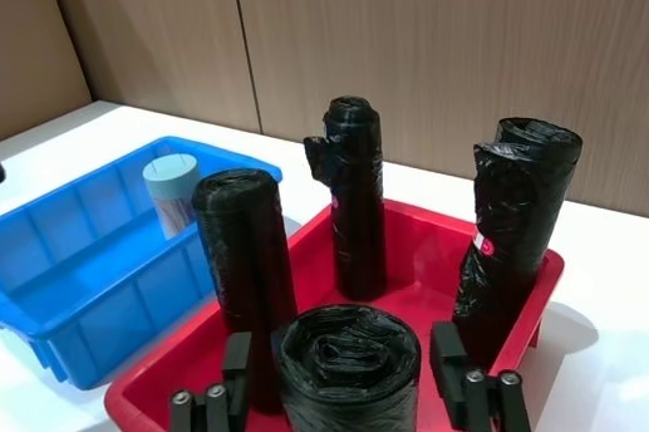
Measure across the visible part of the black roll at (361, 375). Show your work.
True span ≈ 4.3 cm
Opposite edges: (281, 377), (418, 374)
Apparent span = √((418 - 281)² + (377 - 374)²) = 137 px
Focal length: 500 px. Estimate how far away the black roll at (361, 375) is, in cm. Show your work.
Depth = focal length · true span / apparent span = 500 · 4.3 / 137 = 15.7 cm
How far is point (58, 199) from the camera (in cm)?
45.6
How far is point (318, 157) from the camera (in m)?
0.346
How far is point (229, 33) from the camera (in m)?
0.638
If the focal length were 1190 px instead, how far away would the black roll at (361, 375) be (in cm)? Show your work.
Depth = focal length · true span / apparent span = 1190 · 4.3 / 137 = 37.4 cm
